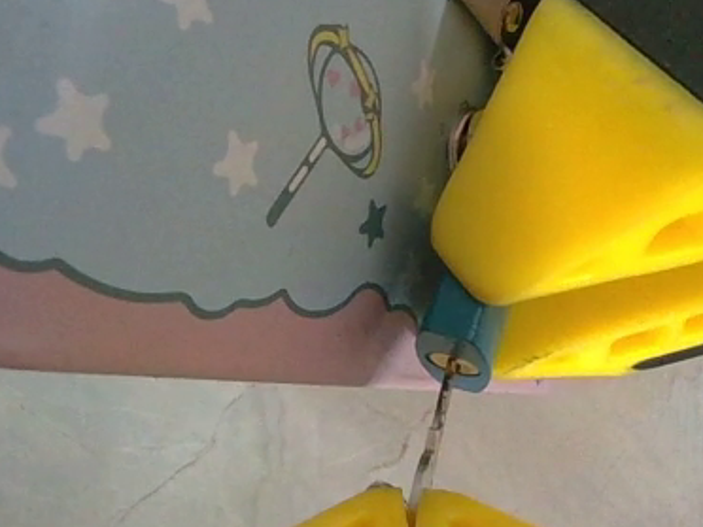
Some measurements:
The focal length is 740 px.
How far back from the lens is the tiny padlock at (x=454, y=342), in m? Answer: Roughly 0.102m.
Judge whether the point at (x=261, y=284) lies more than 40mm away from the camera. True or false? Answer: true
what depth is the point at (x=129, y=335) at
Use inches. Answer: Somewhere near 2.8in.
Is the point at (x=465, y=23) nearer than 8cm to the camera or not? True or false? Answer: false
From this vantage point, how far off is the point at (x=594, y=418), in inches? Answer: Close to 13.6in.
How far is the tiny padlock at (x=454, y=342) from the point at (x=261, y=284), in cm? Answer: It's about 3.0cm.
